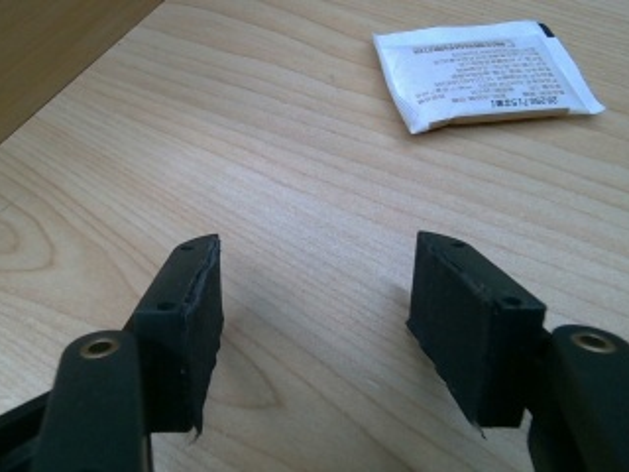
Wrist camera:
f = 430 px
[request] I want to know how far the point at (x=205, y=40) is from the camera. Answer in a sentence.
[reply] The point at (x=205, y=40) lies at roughly 0.163 meters from the camera.
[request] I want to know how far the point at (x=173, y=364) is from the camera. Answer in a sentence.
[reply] The point at (x=173, y=364) lies at roughly 0.064 meters from the camera.
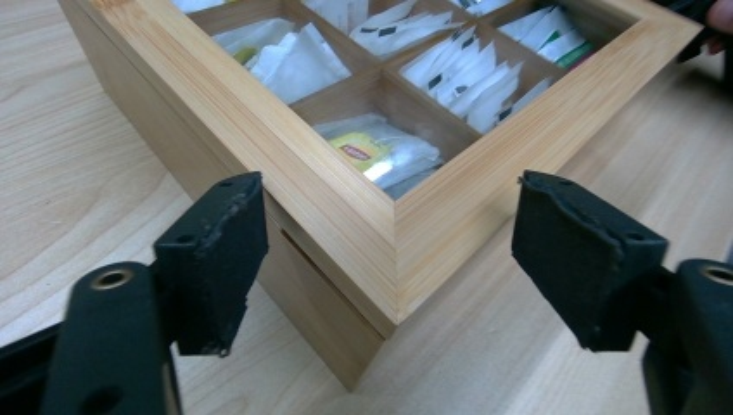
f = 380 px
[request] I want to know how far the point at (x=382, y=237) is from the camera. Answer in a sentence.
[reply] The point at (x=382, y=237) lies at roughly 0.101 meters from the camera.
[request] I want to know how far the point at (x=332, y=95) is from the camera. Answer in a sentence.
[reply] The point at (x=332, y=95) lies at roughly 0.148 meters from the camera.
